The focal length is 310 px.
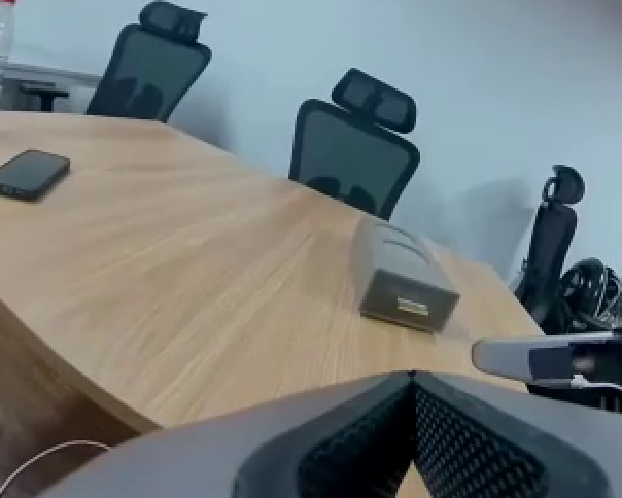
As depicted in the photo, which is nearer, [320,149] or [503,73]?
[320,149]

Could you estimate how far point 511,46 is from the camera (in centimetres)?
120.1

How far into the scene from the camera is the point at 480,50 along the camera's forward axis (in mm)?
1263

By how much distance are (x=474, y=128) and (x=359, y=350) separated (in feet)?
5.05

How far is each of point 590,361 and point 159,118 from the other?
1.60 meters

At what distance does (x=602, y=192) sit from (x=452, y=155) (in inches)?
38.22

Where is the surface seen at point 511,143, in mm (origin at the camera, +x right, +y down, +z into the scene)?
(1047, -573, 1358)

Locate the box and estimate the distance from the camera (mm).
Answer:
(404,280), 352 mm

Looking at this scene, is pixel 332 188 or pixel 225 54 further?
pixel 225 54

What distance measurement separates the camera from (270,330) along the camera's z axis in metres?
0.30

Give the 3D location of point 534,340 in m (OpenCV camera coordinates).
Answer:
(0.140, 0.064, 0.163)

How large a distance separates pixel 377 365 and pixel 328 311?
0.294 feet

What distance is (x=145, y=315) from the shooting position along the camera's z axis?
0.26 metres

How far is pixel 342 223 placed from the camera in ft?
2.36

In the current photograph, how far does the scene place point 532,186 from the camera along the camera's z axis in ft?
4.56

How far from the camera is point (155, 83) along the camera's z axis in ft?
4.29

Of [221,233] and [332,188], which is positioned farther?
[332,188]

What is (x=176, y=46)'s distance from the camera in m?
1.28
